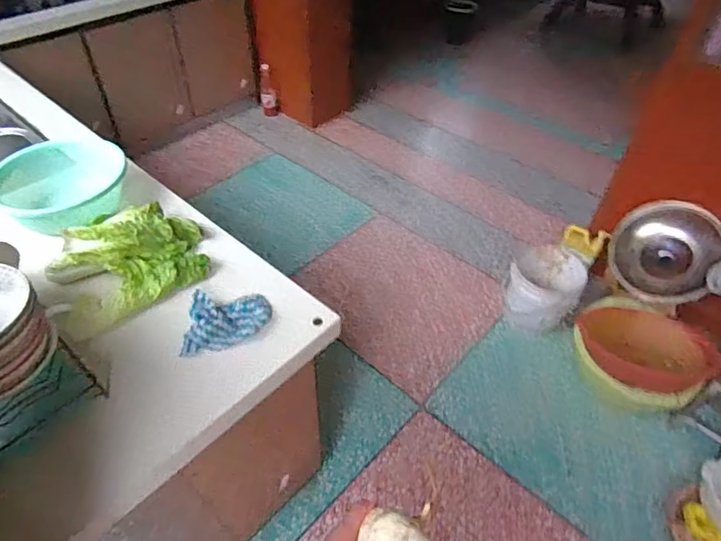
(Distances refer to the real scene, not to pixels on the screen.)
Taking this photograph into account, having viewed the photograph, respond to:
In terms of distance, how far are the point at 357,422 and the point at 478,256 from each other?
3.305ft

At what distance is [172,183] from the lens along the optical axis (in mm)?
2751

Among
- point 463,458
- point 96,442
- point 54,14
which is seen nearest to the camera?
point 96,442

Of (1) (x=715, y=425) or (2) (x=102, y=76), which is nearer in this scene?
(1) (x=715, y=425)

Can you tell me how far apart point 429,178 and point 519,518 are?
5.543ft

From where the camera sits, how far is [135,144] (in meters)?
2.592

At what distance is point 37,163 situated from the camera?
113.2cm

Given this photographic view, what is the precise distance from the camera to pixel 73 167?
3.970 feet

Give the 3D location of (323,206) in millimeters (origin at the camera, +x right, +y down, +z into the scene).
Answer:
(-185, -317, 2404)

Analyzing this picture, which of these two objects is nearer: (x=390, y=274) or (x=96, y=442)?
(x=96, y=442)

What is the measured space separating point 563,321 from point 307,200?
129.9 cm

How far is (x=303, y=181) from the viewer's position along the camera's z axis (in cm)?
251.3

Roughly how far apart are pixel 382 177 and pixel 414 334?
1.024 meters

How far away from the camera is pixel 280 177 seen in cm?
252.9

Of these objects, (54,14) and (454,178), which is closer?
(54,14)

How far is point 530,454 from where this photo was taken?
62.54 inches

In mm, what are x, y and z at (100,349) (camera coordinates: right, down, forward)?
(-454, 137, 829)

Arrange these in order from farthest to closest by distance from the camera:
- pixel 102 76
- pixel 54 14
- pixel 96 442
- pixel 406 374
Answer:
1. pixel 102 76
2. pixel 54 14
3. pixel 406 374
4. pixel 96 442

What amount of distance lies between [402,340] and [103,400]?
1.219 meters

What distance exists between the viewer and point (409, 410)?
1.659 m

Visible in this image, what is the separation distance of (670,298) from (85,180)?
1.969 metres

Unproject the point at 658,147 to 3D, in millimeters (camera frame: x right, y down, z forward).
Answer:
(1062, -438, 1763)

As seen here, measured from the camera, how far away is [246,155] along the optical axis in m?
2.823
